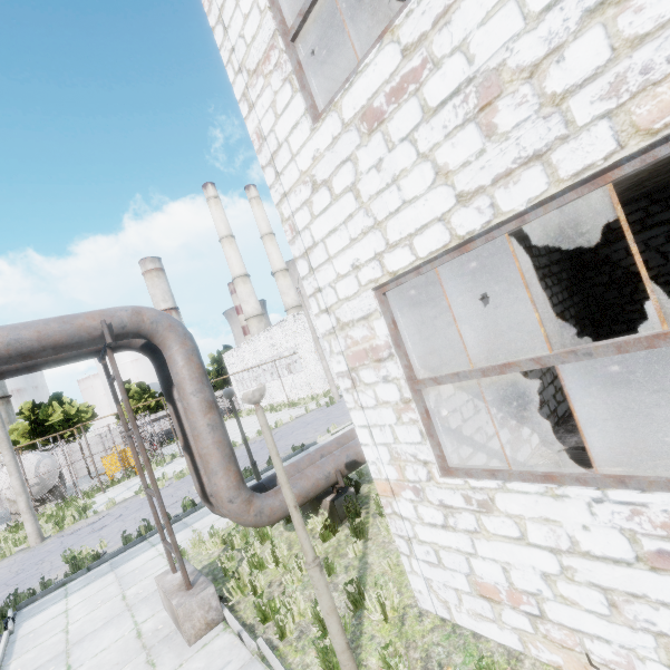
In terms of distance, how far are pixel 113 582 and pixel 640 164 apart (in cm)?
1198

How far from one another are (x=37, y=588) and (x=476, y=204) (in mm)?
14565

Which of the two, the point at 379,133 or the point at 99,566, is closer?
the point at 379,133

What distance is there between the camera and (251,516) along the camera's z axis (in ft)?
20.9

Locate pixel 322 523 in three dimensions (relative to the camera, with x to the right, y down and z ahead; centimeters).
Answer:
(-23, 372, 703)

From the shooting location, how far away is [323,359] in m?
26.5

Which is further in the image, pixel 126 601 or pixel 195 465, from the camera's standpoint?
pixel 126 601

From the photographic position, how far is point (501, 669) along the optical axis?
11.1 ft

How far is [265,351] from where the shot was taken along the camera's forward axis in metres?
37.8

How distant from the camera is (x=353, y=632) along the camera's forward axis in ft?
14.7

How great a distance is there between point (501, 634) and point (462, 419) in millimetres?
2575

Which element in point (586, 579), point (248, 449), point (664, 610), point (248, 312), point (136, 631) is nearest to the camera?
point (664, 610)

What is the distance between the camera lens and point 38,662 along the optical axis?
6460 mm

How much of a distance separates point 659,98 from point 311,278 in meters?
3.38

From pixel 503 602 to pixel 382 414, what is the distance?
7.08ft

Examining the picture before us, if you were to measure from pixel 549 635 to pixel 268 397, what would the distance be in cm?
3823

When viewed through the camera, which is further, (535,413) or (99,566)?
(99,566)

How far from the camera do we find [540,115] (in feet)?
7.61

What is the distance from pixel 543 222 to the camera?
270 inches

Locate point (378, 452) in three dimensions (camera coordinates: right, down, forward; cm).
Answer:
(54, 144, 436)

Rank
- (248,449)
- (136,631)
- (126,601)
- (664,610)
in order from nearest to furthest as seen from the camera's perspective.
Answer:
(664,610)
(136,631)
(126,601)
(248,449)

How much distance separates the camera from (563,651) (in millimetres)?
3116

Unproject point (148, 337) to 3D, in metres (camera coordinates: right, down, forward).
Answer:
(-3.22, 0.04, 6.27)
